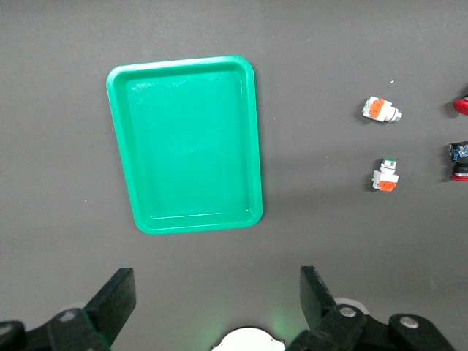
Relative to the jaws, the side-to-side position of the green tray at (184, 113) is 0.089 meters left.
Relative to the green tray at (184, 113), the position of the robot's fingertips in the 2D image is lower.
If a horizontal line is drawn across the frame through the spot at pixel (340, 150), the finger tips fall below it.
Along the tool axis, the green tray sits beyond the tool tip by 0.394 meters.
